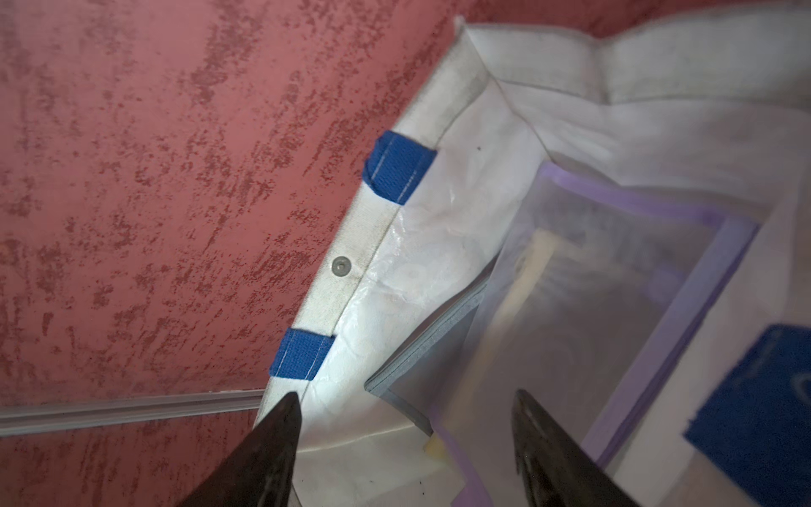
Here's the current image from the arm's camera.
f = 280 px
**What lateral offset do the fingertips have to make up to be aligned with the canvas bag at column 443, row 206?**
2.9cm right

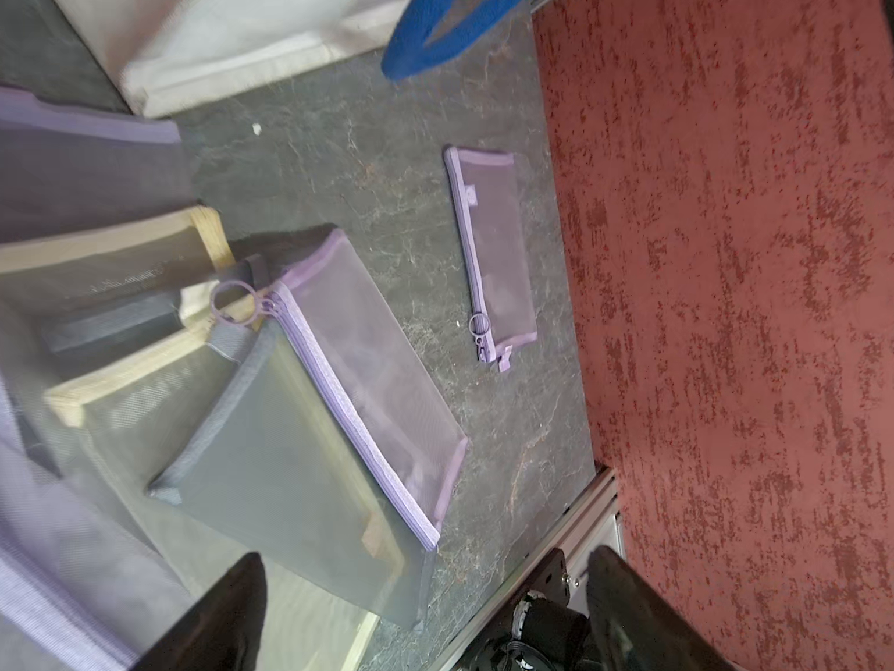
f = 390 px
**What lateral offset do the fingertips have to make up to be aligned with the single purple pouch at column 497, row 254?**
8.0cm right

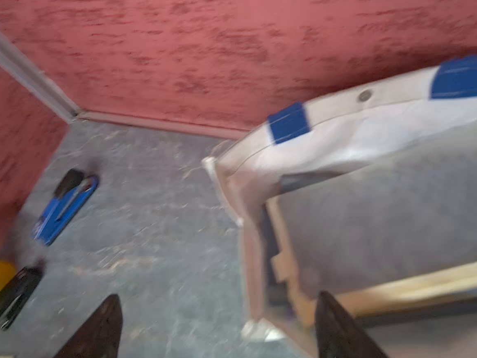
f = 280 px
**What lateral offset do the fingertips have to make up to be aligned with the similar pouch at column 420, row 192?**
19.7cm right

